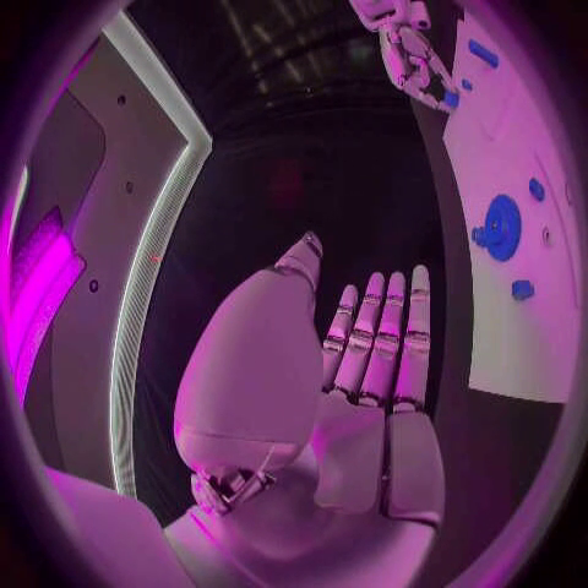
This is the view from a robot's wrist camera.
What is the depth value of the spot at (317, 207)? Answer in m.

Roughly 0.696 m

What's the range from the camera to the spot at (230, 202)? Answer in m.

Roughly 0.965 m

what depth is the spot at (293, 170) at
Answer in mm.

Roughly 840 mm

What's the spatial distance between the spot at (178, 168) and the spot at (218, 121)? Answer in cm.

Roughly 62.6 cm

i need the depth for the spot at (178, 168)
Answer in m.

Roughly 1.277 m

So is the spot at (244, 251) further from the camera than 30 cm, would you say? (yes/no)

Yes

